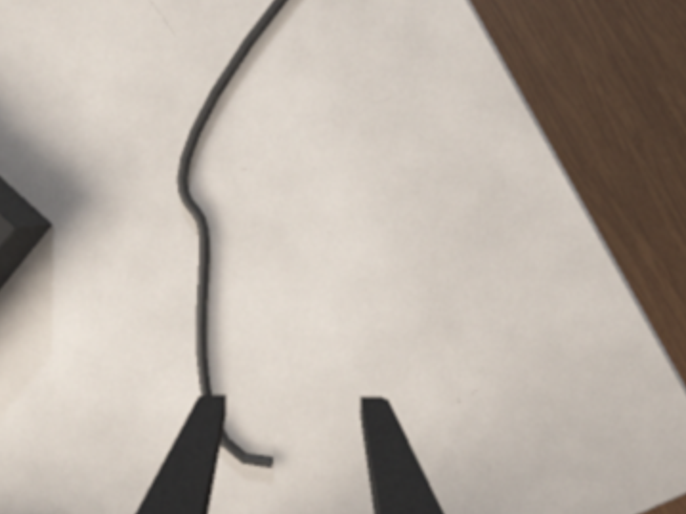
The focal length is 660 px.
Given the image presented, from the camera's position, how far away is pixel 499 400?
291mm

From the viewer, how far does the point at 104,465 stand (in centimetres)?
30.8

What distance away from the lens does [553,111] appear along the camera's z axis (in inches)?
36.20

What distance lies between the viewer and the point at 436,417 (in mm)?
294

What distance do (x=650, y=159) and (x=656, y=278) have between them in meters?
0.163

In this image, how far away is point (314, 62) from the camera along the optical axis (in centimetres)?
28.4

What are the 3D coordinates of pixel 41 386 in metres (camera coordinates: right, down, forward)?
(-0.143, 0.061, 0.307)

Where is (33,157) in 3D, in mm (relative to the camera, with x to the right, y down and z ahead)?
(-144, -46, 297)

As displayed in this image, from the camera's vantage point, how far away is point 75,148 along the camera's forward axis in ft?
0.969

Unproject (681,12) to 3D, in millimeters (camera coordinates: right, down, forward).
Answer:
(454, -330, 896)

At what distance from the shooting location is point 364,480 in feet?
0.980

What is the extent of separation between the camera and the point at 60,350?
0.999ft

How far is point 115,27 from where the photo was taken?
0.289m

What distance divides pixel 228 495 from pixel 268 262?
10.9 centimetres
